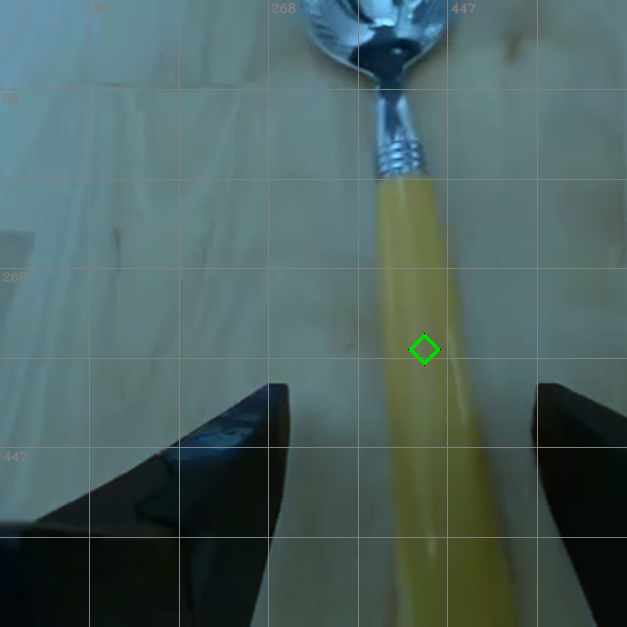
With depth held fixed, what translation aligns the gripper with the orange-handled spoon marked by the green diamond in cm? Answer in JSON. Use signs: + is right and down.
{"right_cm": 0.2, "down_cm": -1.6}
